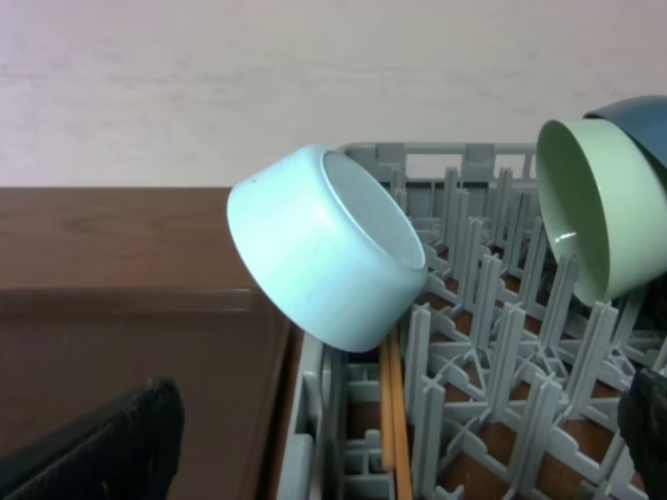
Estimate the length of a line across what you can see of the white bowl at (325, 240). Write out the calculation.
True size ≈ 10.1 cm
Opposite edges: (256, 173), (399, 317)
Size in pixels = √((399 - 256)² + (317 - 173)²) = 203 px
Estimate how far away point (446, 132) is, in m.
0.585
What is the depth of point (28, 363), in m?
0.317
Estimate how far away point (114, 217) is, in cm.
52.1
